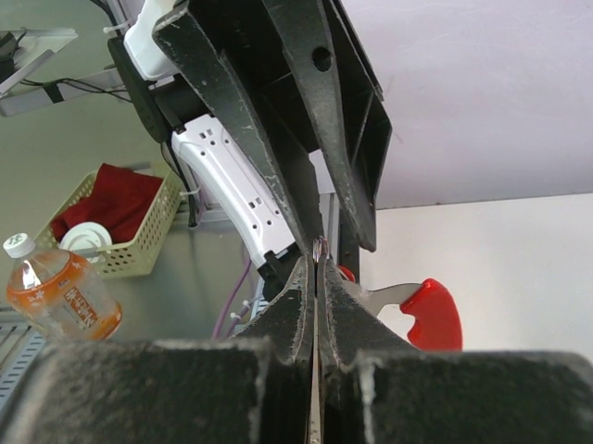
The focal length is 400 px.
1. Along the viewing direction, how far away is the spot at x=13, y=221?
1.160 meters
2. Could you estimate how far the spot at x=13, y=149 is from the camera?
1.046 meters
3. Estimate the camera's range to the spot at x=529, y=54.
0.605 meters
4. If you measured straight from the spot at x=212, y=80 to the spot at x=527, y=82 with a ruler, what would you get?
0.643 meters
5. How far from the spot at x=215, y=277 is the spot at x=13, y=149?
0.730 meters
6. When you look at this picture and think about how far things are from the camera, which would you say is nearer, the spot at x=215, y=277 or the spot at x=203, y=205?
The spot at x=215, y=277
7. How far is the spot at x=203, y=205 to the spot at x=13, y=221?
0.679 meters
